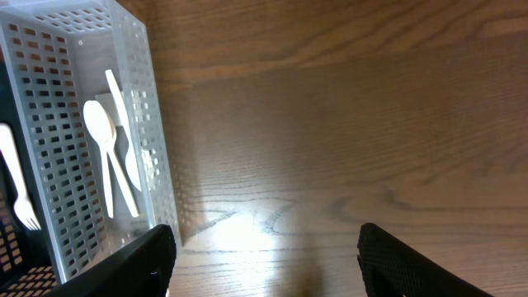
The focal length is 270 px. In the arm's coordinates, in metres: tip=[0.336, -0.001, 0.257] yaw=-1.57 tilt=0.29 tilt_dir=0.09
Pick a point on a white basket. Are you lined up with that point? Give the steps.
White basket: at (70, 40)
Going straight down, the gripper lands at: (268, 146)
Error right in the image ≈ -0.258 m
Error up in the image ≈ 0.139 m
Image right, in the arm's axes = (cos(yaw), sin(yaw)) = (cos(-1.57), sin(-1.57)) = (0.001, -1.000)
Image up, in the arm's axes = (-sin(yaw), cos(yaw)) = (1.000, 0.001)
Move = error right · image right + error up · image up = -0.258 · (0.001, -1.000) + 0.139 · (1.000, 0.001) = (0.139, 0.258) m
Target = tip + move = (0.336, -0.001) + (0.139, 0.258) = (0.475, 0.257) m
Distance to move = √(0.139² + 0.258²) = 0.293 m
Lined up (within 0.02 m)? 0.293 ≥ 0.02, so no
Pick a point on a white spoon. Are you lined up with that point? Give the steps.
White spoon: at (100, 124)
Going straight down, the gripper lands at: (268, 146)
Error right in the image ≈ -0.218 m
Error up in the image ≈ 0.029 m
Image right, in the arm's axes = (cos(yaw), sin(yaw)) = (cos(-1.57), sin(-1.57)) = (0.001, -1.000)
Image up, in the arm's axes = (-sin(yaw), cos(yaw)) = (1.000, 0.001)
Move = error right · image right + error up · image up = -0.218 · (0.001, -1.000) + 0.029 · (1.000, 0.001) = (0.029, 0.218) m
Target = tip + move = (0.336, -0.001) + (0.029, 0.218) = (0.365, 0.217) m
Distance to move = √(0.029² + 0.218²) = 0.220 m
Lined up (within 0.02 m)? 0.220 ≥ 0.02, so no
